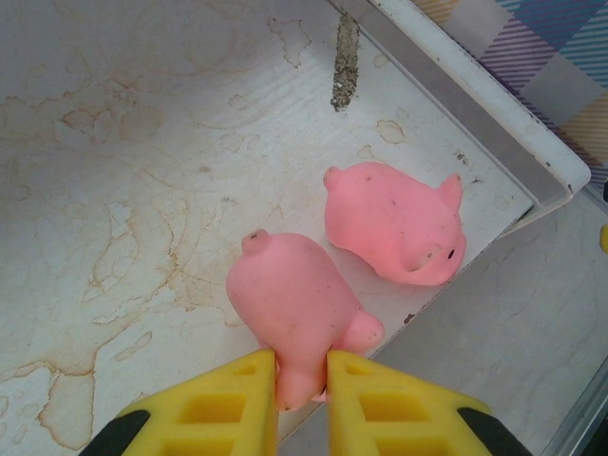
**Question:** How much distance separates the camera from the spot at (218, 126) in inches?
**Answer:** 5.4 inches

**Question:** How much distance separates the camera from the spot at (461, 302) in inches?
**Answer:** 18.8 inches

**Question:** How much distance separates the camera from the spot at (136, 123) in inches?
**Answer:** 5.2 inches

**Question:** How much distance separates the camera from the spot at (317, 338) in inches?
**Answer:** 3.6 inches

